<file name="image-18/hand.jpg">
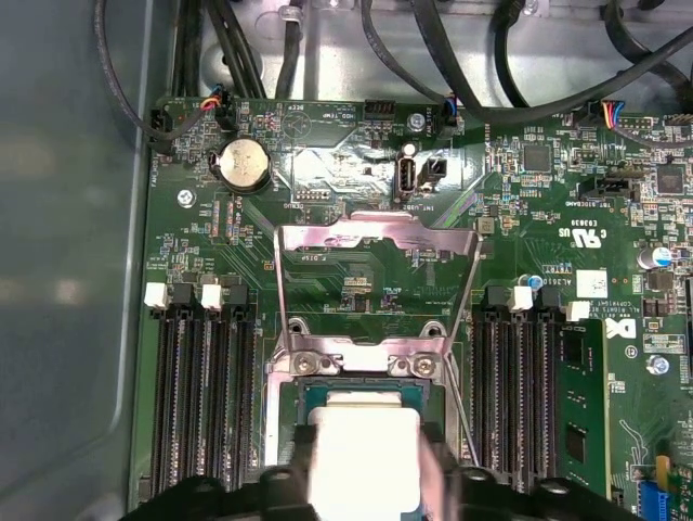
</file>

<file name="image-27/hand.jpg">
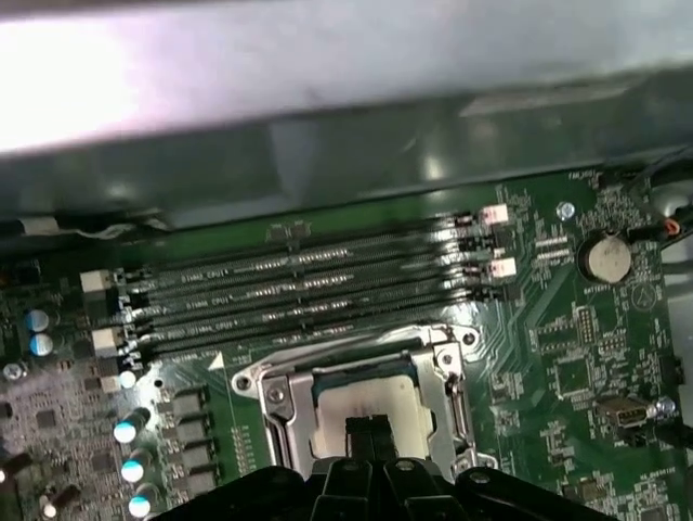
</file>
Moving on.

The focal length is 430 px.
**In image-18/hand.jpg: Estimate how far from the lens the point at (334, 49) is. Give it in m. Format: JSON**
{"result_m": 0.199}

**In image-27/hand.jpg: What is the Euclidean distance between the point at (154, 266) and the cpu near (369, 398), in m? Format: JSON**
{"result_m": 0.098}

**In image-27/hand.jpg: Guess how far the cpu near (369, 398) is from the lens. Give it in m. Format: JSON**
{"result_m": 0.168}

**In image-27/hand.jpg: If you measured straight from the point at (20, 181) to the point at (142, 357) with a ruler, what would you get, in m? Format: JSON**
{"result_m": 0.094}

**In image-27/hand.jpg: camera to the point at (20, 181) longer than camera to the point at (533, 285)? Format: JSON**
{"result": false}

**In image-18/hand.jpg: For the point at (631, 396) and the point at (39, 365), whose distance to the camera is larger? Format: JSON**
{"result": "point at (631, 396)"}

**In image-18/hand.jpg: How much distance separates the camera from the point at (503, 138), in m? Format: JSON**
{"result_m": 0.182}

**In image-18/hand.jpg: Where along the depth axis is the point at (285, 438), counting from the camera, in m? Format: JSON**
{"result_m": 0.166}

